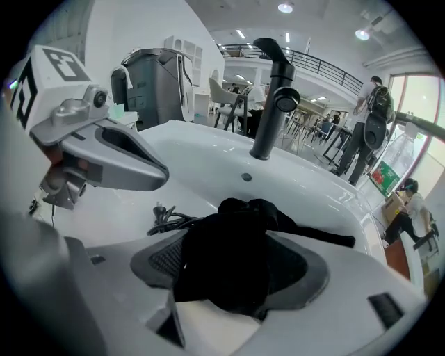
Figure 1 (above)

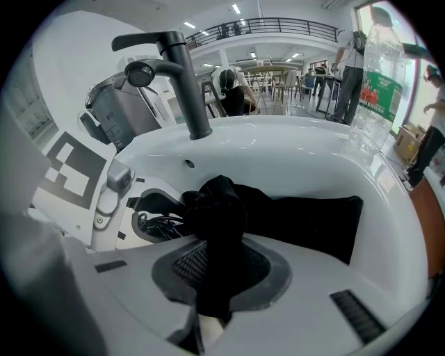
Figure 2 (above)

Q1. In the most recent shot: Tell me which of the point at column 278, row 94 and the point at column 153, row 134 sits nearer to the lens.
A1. the point at column 153, row 134

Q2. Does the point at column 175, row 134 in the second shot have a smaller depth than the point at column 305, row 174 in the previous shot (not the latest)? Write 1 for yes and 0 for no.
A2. 0

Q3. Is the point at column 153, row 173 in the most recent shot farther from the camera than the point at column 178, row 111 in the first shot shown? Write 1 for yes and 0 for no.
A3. 0

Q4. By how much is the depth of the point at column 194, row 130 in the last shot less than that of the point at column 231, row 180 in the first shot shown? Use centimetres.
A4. 4.5 cm

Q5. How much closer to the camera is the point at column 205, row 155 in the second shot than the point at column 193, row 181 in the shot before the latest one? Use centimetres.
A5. 10.1 cm

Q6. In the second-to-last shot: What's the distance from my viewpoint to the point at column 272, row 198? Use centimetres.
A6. 18.9 cm

